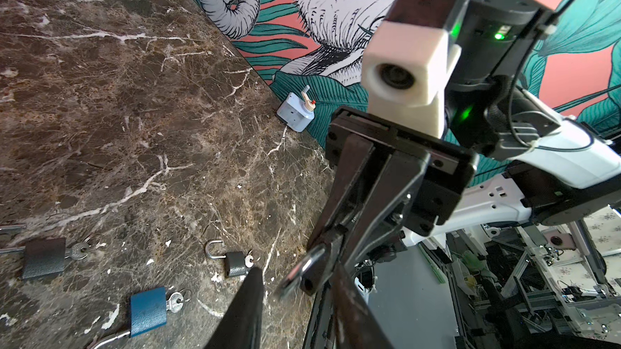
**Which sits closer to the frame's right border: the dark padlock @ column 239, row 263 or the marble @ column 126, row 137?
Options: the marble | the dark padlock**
the dark padlock

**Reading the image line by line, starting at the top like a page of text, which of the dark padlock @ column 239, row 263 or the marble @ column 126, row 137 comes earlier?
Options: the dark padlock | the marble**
the marble

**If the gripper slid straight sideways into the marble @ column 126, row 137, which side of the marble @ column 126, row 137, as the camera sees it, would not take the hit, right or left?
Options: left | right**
left

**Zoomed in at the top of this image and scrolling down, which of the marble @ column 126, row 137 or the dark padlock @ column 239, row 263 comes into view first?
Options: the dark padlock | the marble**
the marble

